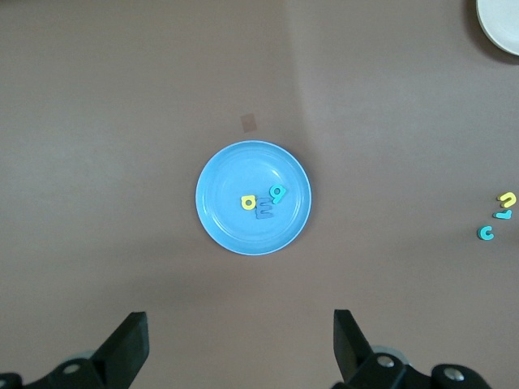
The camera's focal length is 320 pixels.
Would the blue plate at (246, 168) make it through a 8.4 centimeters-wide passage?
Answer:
Nope.
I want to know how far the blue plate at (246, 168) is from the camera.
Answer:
55.4 centimeters.
